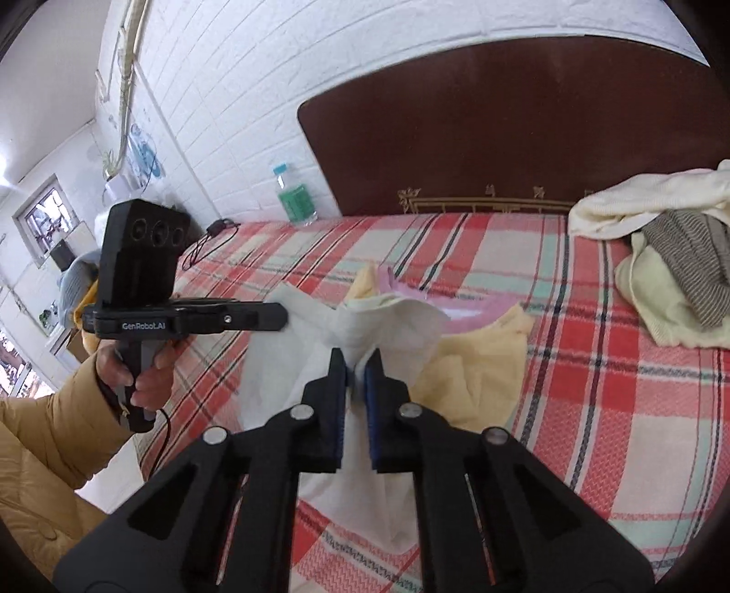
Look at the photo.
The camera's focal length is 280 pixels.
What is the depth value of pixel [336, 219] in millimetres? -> approx. 582 millimetres
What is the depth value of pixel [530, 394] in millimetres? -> approx. 176 millimetres
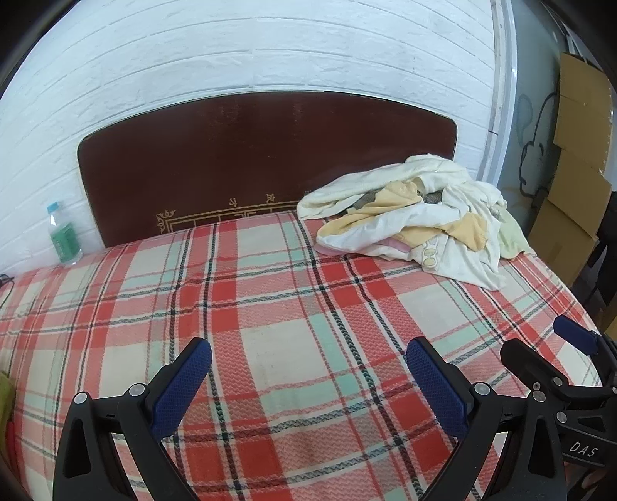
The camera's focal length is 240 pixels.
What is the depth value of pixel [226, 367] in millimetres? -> approx. 218 millimetres
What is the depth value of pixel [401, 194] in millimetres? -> approx. 362 millimetres
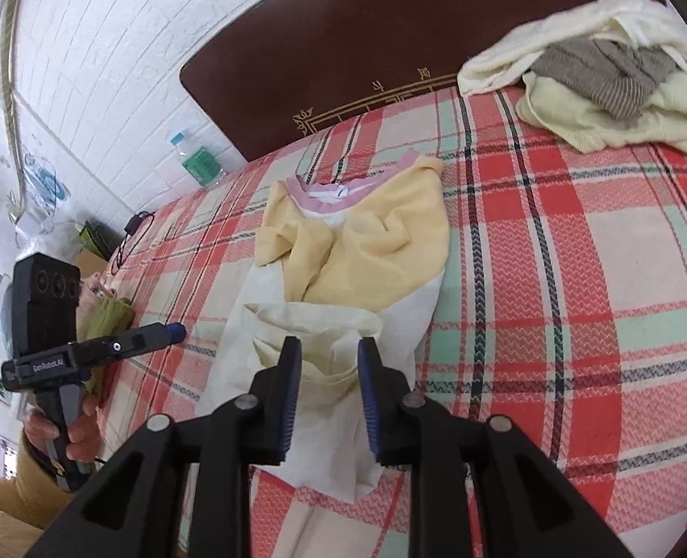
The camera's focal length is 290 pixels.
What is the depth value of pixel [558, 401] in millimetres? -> approx. 115 millimetres
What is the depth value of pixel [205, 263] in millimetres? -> approx. 384 millimetres
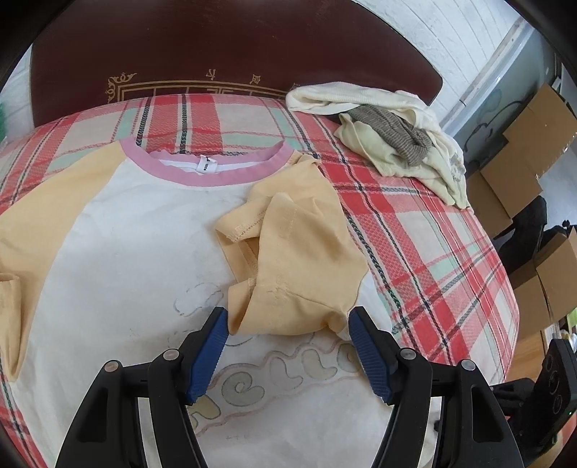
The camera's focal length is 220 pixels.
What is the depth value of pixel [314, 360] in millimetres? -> approx. 123 millimetres
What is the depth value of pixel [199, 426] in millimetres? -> approx. 82 millimetres
